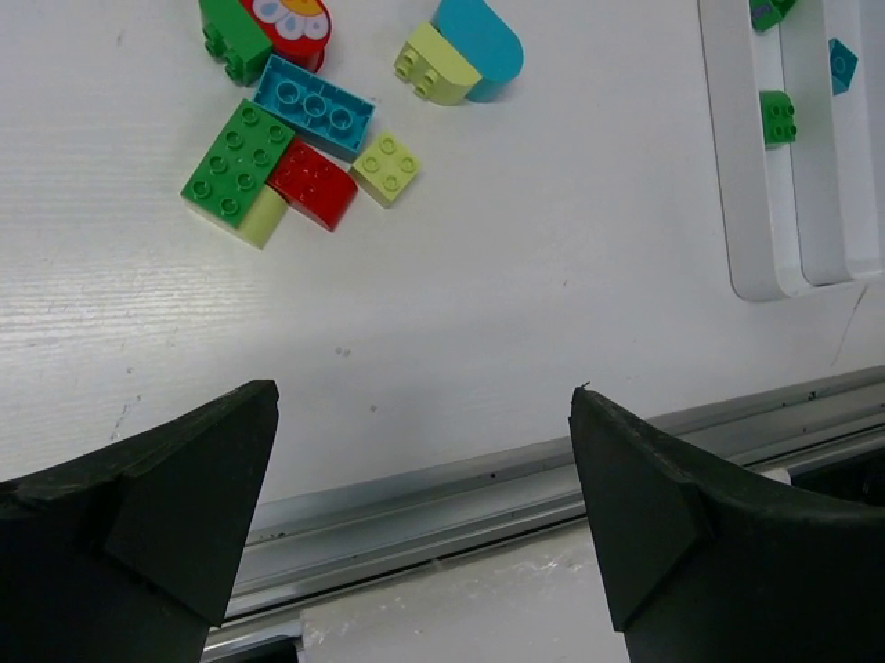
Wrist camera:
**Question:** If this photo were flipped horizontally, left to right, would the little yellow-green brick at pixel 386,162 be on the right or left side of the dark green brick at pixel 234,42?
**Answer:** left

**Question:** Panning which way, right or left, would be a mistake if you want the green plate at pixel 235,160 centred in the shot?
**Answer:** right

**Question:** If you push the small red brick at pixel 311,183 sideways from its left side, as seen from the camera, does it move toward the gripper or away from the gripper?
**Answer:** toward the gripper

**Question:** If a gradient fades the image to black at its bottom edge, which of the dark green brick at pixel 234,42 or the small red brick at pixel 311,183 would be dimmed more?
**Answer:** the small red brick

